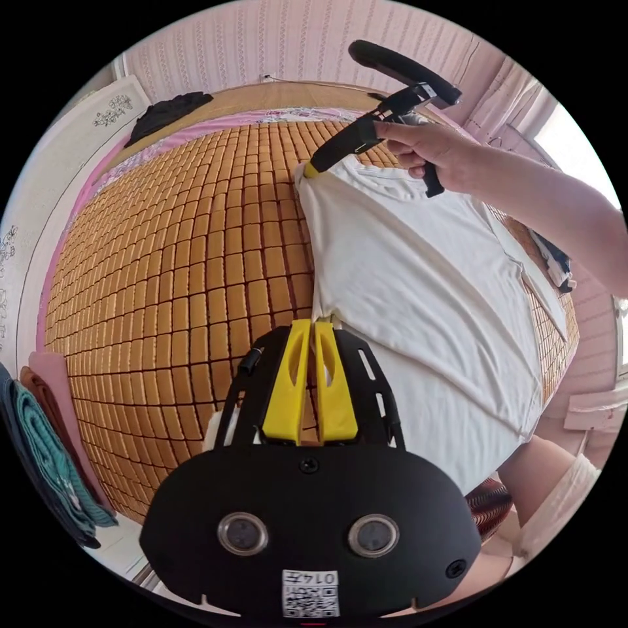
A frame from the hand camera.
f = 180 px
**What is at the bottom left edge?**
It is a row of folded fabric items.

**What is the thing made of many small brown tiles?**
A bamboo mat

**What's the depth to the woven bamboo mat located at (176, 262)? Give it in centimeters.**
20.3

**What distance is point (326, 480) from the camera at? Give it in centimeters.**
4.2

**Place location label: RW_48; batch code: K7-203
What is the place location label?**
The place location label is RW_48.

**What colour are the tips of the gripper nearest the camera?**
Yellow

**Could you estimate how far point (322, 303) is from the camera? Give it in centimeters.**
20.4

